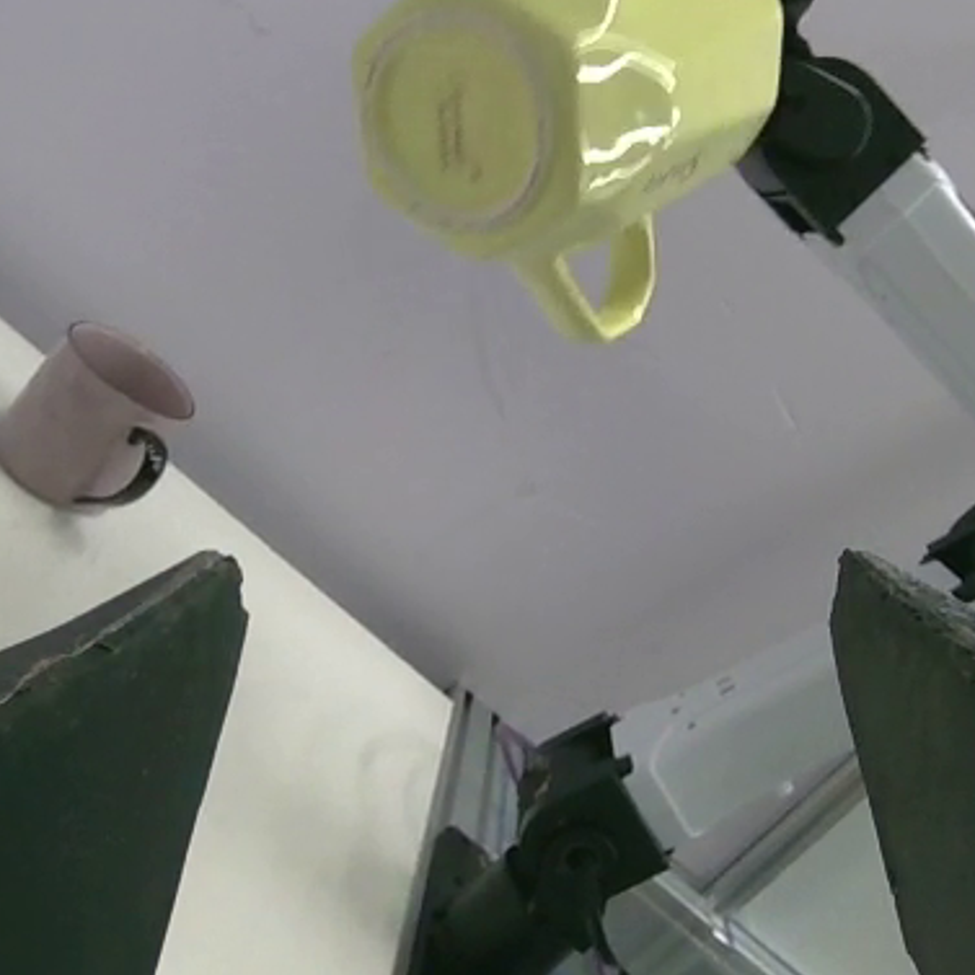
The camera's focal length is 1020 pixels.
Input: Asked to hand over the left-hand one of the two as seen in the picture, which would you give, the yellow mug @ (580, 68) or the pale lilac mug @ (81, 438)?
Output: The pale lilac mug.
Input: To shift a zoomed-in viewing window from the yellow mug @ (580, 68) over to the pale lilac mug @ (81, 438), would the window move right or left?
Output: Left.
